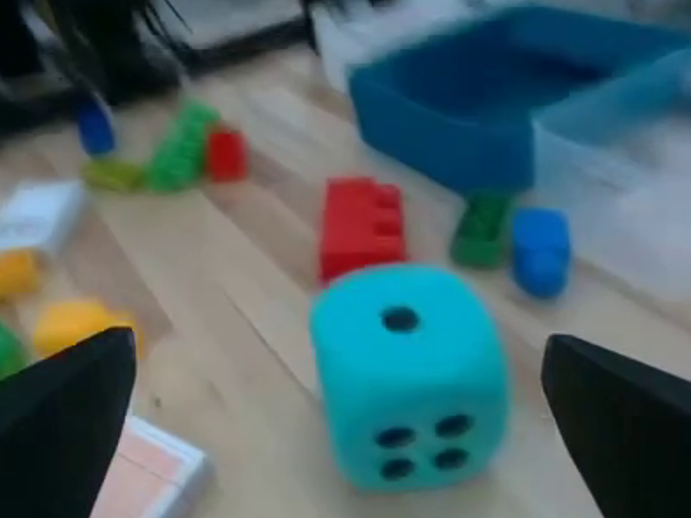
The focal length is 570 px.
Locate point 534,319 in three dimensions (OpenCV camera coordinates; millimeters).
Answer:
(116, 38, 370)

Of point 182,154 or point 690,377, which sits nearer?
point 690,377

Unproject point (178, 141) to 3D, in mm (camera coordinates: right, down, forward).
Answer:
(-159, -111, 533)

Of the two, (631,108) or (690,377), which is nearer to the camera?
(690,377)

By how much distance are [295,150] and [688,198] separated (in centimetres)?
33.0

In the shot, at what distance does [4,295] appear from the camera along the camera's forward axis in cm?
40.5

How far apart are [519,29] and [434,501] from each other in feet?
1.78

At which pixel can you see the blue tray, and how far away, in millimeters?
(517,85), 641 millimeters

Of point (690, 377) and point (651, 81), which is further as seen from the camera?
point (651, 81)

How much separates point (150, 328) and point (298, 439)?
0.453 feet

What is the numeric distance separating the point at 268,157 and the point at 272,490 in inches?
13.65

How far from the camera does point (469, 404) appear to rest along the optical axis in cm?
24.6

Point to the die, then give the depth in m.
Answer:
(409, 370), 0.240 m

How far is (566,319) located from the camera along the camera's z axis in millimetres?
368

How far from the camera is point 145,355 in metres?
0.36

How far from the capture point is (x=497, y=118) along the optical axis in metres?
0.59

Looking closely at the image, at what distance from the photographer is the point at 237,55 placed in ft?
2.49

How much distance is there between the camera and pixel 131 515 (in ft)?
0.85

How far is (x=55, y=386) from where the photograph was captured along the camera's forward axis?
2.99 inches

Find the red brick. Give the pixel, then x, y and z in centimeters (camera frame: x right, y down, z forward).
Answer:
(358, 228), at (0.8, -2.1, 40.2)
